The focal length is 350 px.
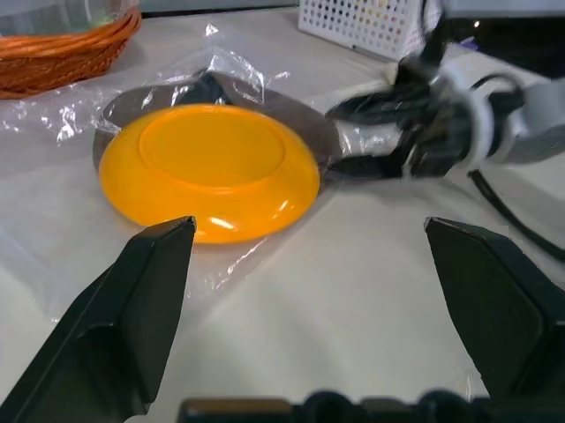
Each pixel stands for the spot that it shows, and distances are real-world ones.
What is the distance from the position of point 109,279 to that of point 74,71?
39.4cm

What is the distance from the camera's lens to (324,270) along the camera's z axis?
0.257 metres

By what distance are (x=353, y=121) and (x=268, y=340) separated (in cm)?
16.1

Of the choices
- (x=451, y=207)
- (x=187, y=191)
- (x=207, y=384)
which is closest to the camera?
(x=207, y=384)

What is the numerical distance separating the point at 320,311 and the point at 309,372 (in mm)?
42

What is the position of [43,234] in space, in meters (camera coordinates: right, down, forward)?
(-0.171, 0.016, 0.245)

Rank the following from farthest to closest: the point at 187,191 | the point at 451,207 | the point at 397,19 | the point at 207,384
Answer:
the point at 397,19
the point at 451,207
the point at 187,191
the point at 207,384

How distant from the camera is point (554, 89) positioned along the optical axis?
258 millimetres

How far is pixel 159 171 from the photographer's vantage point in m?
0.255

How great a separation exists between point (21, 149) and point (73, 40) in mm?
122

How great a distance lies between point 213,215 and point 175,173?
47 mm

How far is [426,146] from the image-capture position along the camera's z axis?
26.1cm

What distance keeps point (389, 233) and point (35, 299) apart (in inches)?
10.31

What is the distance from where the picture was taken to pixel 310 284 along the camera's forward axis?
0.247 metres

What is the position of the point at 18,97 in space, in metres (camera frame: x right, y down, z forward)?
(-0.279, -0.124, 0.362)

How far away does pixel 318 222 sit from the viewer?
29.3 centimetres

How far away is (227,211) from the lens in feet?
0.808

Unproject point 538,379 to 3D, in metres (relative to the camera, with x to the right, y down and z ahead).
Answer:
(0.048, 0.031, 0.063)

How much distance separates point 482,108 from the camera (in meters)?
0.254

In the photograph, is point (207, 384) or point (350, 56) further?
point (350, 56)

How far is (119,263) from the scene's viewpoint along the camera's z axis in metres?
0.069

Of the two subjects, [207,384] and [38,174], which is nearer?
[207,384]

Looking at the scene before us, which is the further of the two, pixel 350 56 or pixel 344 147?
pixel 350 56
